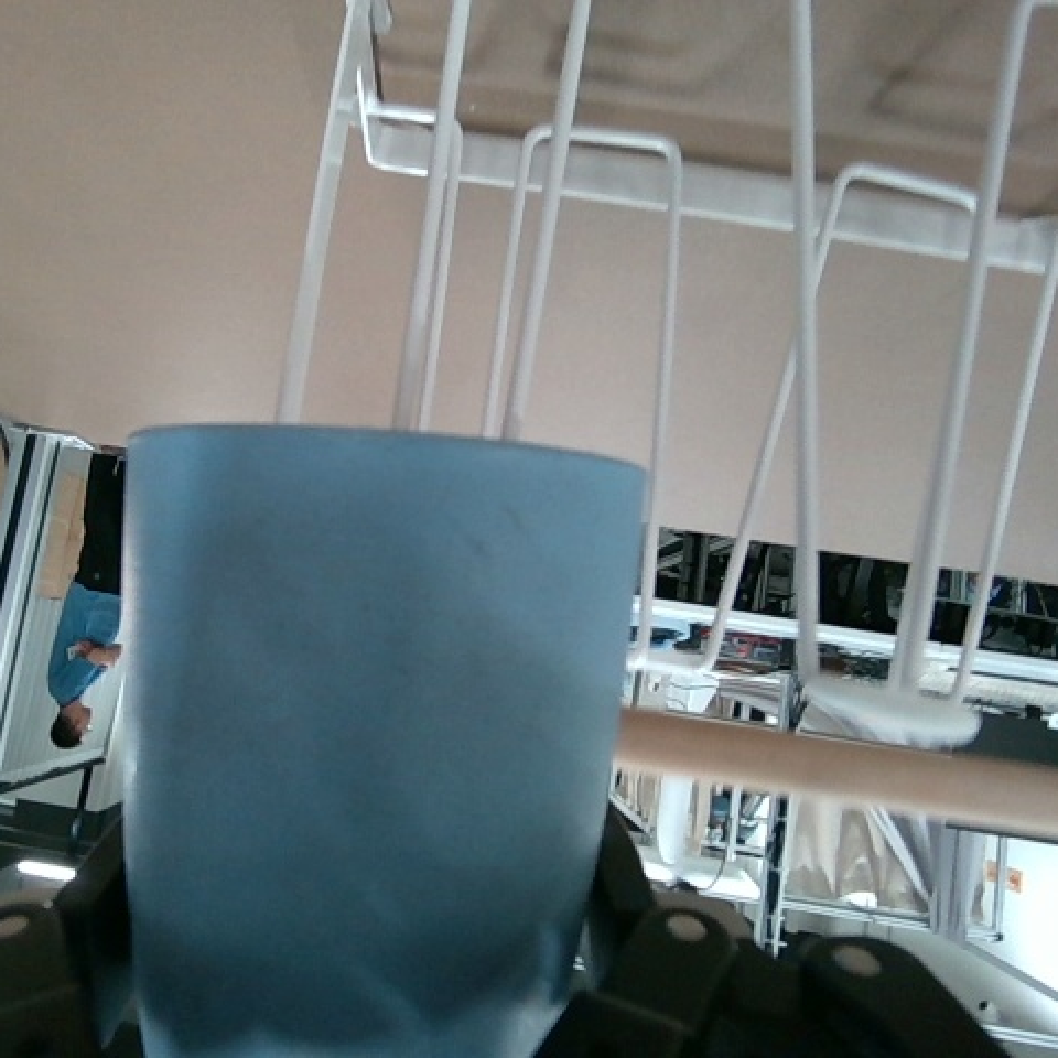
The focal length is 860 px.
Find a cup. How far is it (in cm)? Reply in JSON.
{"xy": [375, 752], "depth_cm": 10.0}
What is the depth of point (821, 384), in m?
0.423
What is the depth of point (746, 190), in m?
0.265
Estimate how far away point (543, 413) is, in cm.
54.4
